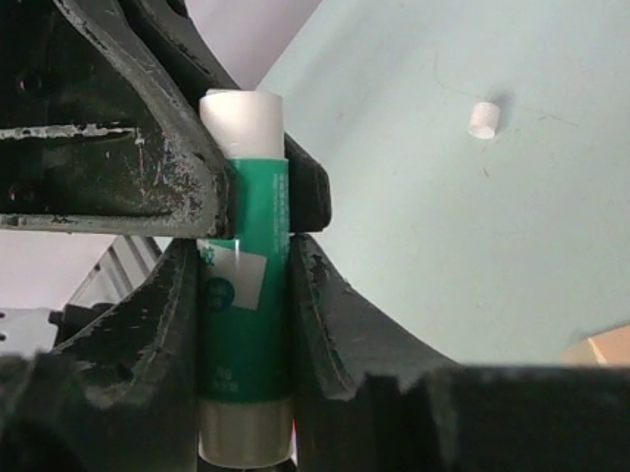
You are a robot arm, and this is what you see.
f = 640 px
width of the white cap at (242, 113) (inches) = 0.6
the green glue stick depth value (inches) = 4.6
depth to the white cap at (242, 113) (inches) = 4.9
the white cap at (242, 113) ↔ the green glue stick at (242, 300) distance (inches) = 1.4
